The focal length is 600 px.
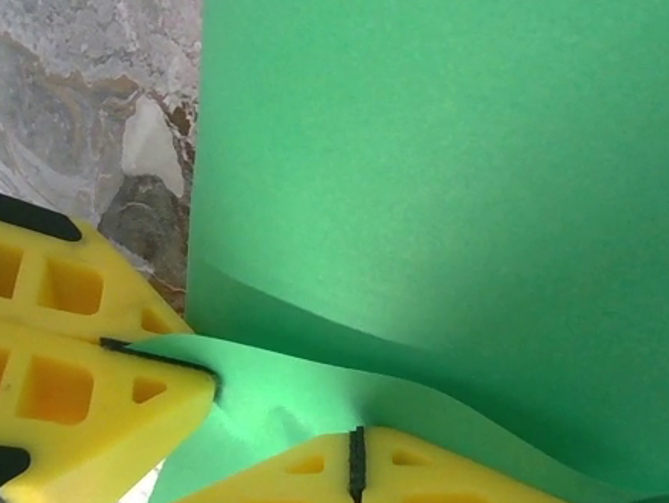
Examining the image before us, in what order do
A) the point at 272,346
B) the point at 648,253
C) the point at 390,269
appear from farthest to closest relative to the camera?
the point at 272,346 → the point at 390,269 → the point at 648,253

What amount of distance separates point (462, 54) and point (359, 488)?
0.180 feet

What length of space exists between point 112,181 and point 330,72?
6.7cm

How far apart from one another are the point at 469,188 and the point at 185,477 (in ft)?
0.300

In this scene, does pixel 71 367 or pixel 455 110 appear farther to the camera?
pixel 71 367

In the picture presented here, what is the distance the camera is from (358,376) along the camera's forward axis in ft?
0.301

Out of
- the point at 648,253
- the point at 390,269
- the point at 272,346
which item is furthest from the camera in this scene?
the point at 272,346

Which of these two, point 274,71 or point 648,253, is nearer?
point 648,253

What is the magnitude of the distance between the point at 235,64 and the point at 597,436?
7.8 centimetres

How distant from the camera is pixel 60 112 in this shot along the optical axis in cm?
14.1

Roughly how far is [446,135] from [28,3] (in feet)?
0.381

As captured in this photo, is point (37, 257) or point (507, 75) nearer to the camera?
point (507, 75)

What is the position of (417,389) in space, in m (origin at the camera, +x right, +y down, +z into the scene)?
(0.012, 0.020, 0.086)

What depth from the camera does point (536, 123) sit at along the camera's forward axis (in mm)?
70

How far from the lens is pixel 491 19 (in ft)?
0.232

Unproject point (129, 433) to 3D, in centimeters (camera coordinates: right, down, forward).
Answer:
(-3.3, 2.9, 9.7)

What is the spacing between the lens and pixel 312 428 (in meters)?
0.103

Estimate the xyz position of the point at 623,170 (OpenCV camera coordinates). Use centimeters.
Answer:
(3.2, -0.9, 6.5)

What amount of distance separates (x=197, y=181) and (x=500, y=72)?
6.2 centimetres

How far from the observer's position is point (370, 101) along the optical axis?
3.31 inches

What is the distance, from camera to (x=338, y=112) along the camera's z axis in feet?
0.288

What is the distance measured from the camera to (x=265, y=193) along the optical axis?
0.101m

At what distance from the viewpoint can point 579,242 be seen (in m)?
0.069
